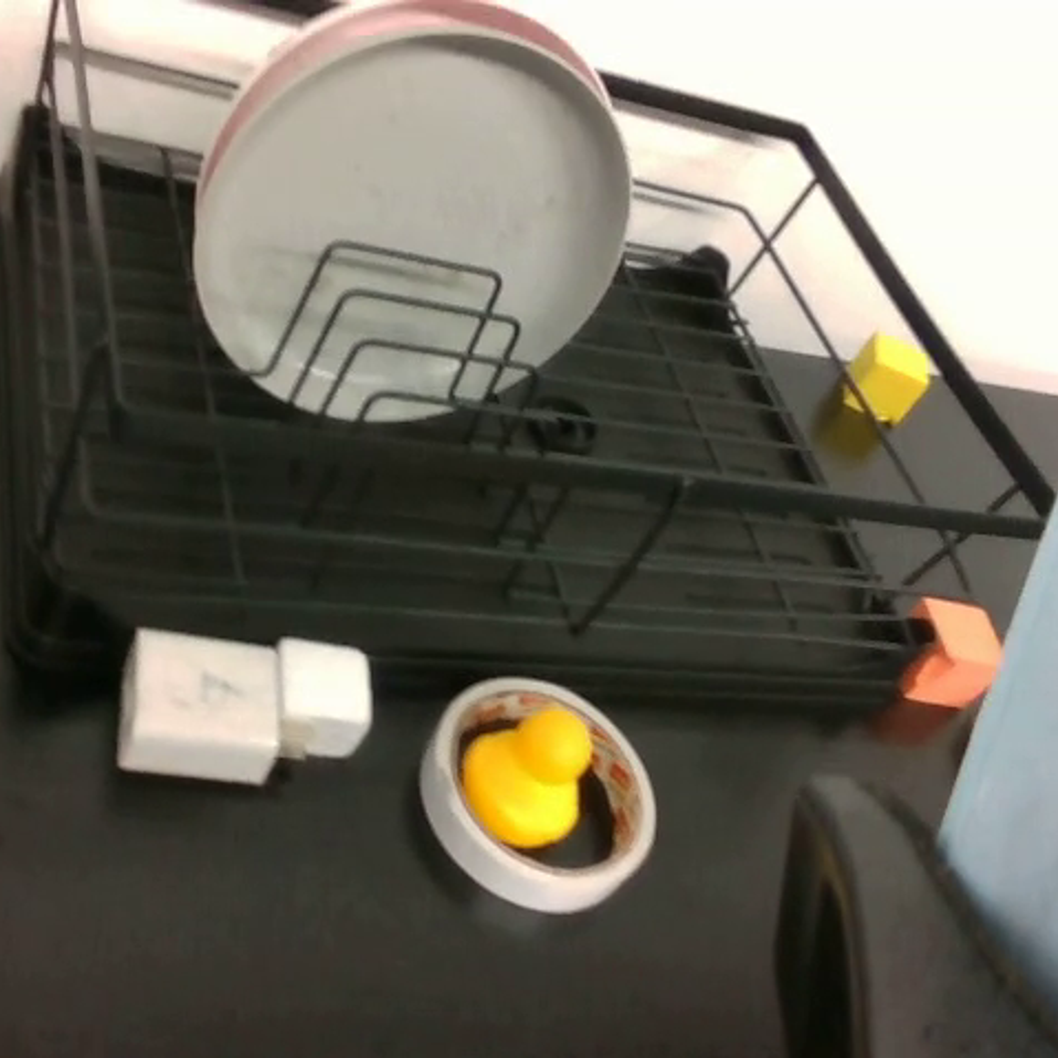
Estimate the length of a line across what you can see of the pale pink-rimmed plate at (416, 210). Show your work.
True span ≈ 19.0 cm
Edge pixels: (195, 210), (628, 210)
Apparent span = 628 - 195 = 433 px
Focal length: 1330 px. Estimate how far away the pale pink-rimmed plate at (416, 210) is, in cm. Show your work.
Distance from the camera = focal length × true span / apparent span = 1330 × 19.0 / 433 = 58.4 cm
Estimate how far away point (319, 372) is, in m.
0.633
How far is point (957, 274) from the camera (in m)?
0.856
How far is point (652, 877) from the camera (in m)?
0.536
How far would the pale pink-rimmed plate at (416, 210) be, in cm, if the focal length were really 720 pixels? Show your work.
Distance from the camera = focal length × true span / apparent span = 720 × 19.0 / 433 = 31.6 cm
